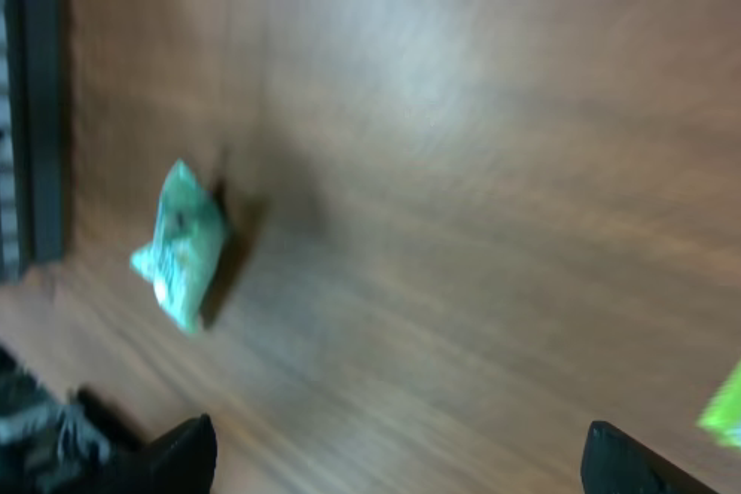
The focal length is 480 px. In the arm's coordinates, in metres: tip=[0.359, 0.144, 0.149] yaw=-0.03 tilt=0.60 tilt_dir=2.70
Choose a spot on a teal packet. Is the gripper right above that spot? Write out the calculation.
Teal packet: pixel (176, 261)
Going straight down, the gripper lands at: (581, 282)
Error right in the image ≈ -0.271 m
Error up in the image ≈ -0.013 m (measured in the arm's xy plane; from this camera angle, the point appears above the landing spot)
Image right, in the arm's axes = (cos(yaw), sin(yaw)) = (cos(-0.03), sin(-0.03)) = (1.000, -0.030)
Image up, in the arm's axes = (-sin(yaw), cos(yaw)) = (0.030, 1.000)
Move = error right × image right + error up × image up = -0.271 × (1.000, -0.030) + (-0.013) × (0.030, 1.000) = (-0.271, -0.005) m
Target = tip + move = (0.359, 0.144) + (-0.271, -0.005) = (0.088, 0.139) m
Distance to move = √((-0.271)² + (-0.005)²) = 0.271 m
Lined up (within 0.02 m)? 0.271 ≥ 0.02, so no
